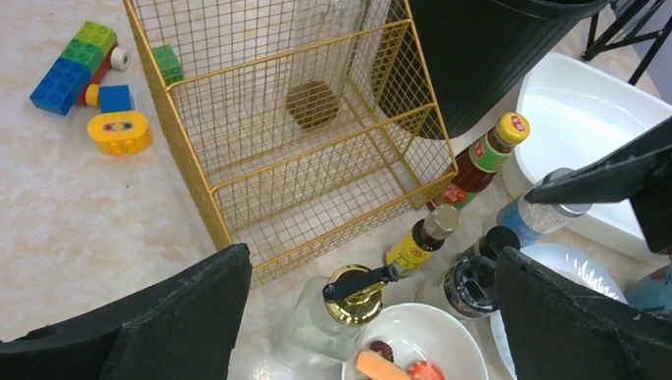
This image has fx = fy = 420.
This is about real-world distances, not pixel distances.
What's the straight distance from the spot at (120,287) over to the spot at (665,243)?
The vector from the spot at (120,287) to the spot at (665,243) has a length of 48.8 centimeters.

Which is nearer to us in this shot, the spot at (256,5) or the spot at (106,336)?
In the comparison between the spot at (256,5) and the spot at (106,336), the closer to the camera is the spot at (106,336).

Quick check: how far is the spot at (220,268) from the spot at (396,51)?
The segment joining the spot at (220,268) and the spot at (396,51) has a length of 42.0 centimeters.

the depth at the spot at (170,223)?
The camera's distance to the spot at (170,223) comes out to 50.4 centimeters.

